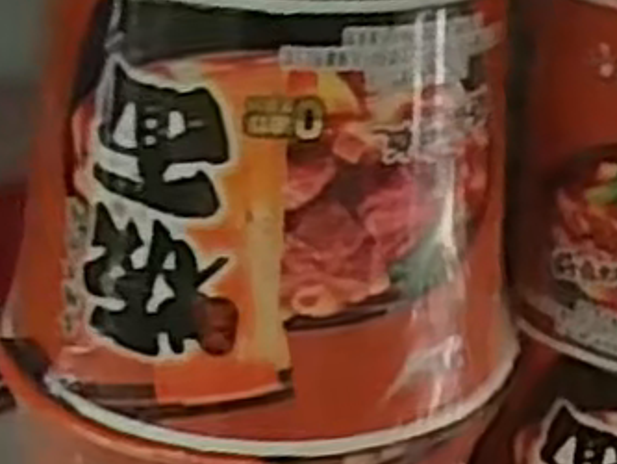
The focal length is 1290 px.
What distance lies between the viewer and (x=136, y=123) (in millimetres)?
301

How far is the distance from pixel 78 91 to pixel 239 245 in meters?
0.05

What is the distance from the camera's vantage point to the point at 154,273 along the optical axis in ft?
1.01

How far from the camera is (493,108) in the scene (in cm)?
32.7

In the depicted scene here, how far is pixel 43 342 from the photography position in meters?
0.34

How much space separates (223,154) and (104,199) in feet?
0.11

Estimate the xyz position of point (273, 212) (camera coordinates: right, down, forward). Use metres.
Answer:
(-0.008, -0.004, 0.298)

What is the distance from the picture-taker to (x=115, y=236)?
31.2 cm

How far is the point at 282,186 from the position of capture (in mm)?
297

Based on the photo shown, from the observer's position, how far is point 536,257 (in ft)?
1.25

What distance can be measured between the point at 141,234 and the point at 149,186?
0.01 meters

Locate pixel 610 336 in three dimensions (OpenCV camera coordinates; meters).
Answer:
(0.087, 0.030, 0.369)

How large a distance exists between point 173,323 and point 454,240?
7.3 cm

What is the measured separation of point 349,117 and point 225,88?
0.03 meters

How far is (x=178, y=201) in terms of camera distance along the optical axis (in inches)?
11.87

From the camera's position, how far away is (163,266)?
307 mm

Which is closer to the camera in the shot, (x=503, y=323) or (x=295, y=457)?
(x=295, y=457)

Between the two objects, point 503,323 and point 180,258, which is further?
point 503,323

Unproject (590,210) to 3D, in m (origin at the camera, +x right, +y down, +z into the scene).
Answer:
(0.078, -0.006, 0.358)

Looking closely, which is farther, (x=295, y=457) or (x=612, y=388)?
(x=612, y=388)
